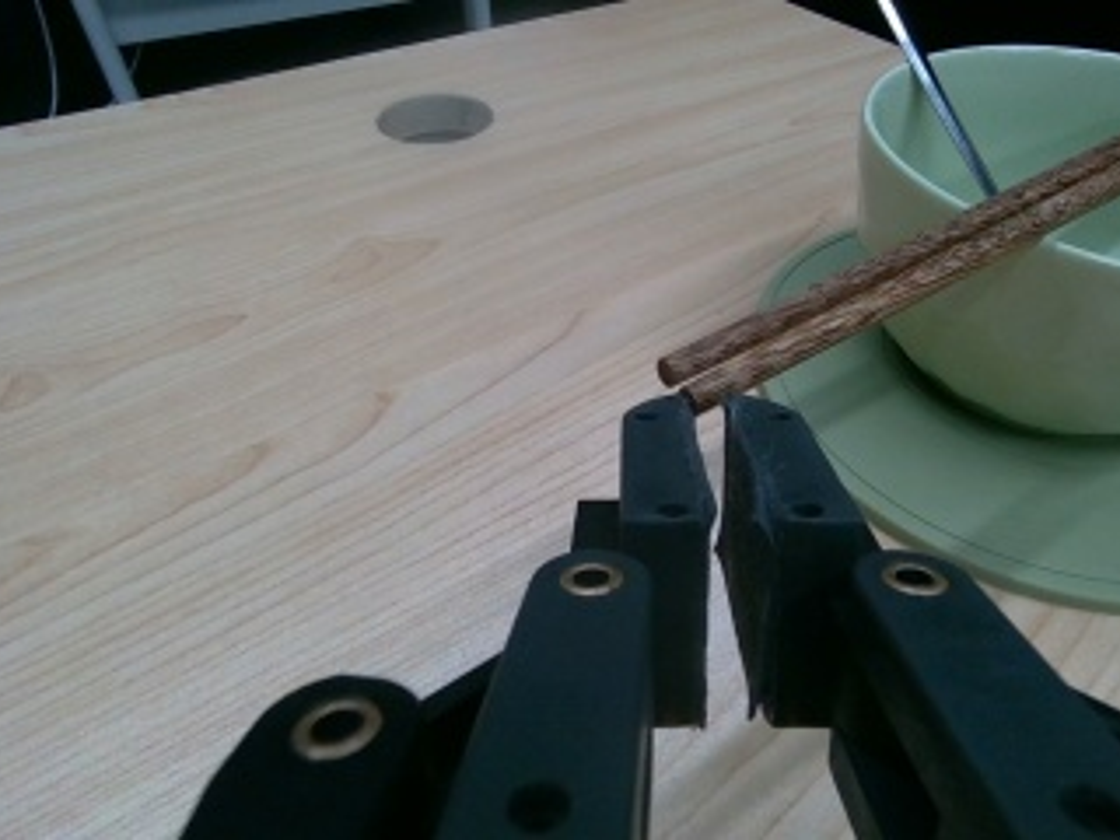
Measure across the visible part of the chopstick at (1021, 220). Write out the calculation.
Actual size ≈ 1.1 cm
Endpoints: (1006, 189), (1031, 239)
Apparent size = √((1031 - 1006)² + (239 - 189)²) = 56 px
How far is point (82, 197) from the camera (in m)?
0.277
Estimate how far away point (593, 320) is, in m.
0.235
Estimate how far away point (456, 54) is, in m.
0.384
